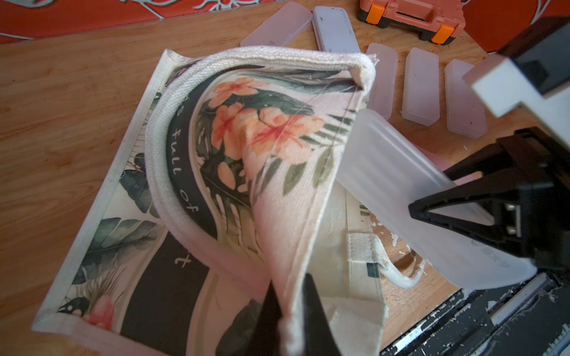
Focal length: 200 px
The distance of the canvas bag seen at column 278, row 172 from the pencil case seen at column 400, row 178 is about 6.2 inches.
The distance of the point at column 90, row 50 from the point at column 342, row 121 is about 21.8 inches.
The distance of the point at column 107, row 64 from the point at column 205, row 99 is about 15.6 inches.
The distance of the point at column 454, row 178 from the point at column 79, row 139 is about 21.1 inches.
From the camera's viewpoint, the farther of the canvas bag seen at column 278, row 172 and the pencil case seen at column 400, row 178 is the pencil case.
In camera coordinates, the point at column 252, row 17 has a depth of 19.6 inches.
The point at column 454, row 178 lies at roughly 8.0 inches from the camera.
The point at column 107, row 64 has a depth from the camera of 15.5 inches.
